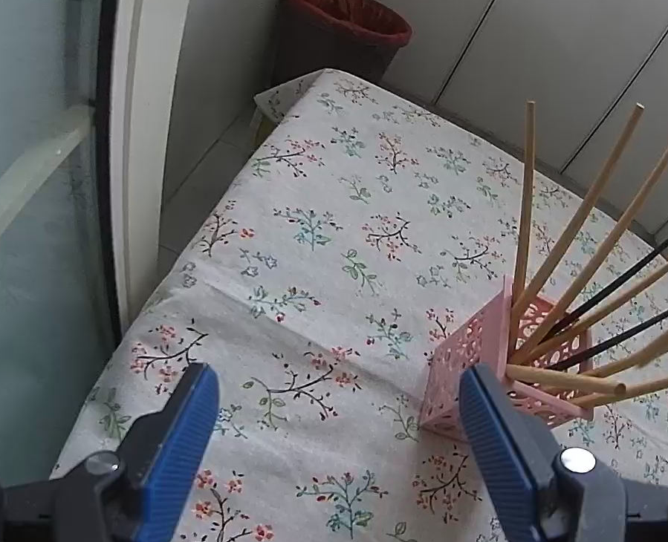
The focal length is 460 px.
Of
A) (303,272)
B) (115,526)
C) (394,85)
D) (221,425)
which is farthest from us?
(394,85)

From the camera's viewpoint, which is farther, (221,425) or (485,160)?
(485,160)

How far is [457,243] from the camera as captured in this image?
421 millimetres

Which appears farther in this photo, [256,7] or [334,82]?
[256,7]

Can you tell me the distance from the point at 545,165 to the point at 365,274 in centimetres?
97.8

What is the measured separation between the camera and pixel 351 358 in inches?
12.22

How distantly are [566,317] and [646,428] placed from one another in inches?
9.41

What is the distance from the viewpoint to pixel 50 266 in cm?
23.2

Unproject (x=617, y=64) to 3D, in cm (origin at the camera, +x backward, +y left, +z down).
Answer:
(-85.3, -67.4, -48.5)

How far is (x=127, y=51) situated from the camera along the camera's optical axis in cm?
18.1

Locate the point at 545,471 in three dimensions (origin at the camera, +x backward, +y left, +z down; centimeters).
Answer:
(-7.3, -3.9, 3.7)

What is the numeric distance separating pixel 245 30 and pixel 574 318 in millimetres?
674

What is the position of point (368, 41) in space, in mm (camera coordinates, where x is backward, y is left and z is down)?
(-725, -60, -400)

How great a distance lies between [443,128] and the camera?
0.533m

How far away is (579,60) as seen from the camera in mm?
881

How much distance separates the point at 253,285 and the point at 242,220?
5.9 centimetres

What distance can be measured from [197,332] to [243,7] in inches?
21.81

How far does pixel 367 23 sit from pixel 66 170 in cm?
86.5

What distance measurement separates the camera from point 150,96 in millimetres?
233

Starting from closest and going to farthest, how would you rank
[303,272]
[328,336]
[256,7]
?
[328,336] < [303,272] < [256,7]

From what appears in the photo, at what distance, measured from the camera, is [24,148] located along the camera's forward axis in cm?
16.2

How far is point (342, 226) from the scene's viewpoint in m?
0.385

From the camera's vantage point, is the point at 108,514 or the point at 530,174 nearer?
the point at 108,514
